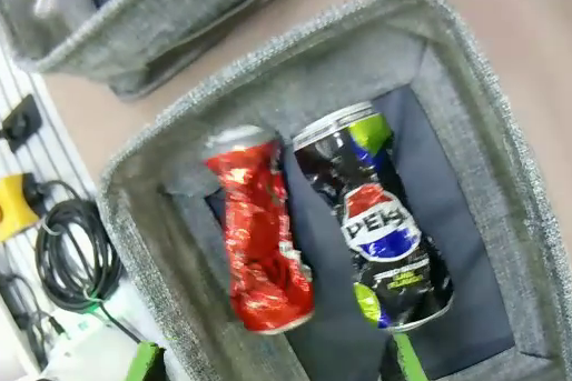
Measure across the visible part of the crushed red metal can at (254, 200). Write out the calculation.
Real size ~ 13.6 cm
Endpoints: (241, 126), (279, 332)
Size in pixels = sqrt((279 - 241)**2 + (332 - 126)**2) = 209 px
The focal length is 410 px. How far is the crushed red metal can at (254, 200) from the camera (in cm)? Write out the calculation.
Distance = focal length * real size / size in pixels = 410 * 13.6 / 209 = 26.7 cm
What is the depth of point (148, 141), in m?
0.218
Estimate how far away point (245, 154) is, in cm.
24.8
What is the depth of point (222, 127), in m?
0.262
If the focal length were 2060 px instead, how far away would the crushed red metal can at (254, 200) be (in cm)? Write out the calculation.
Distance = focal length * real size / size in pixels = 2060 * 13.6 / 209 = 134.0 cm
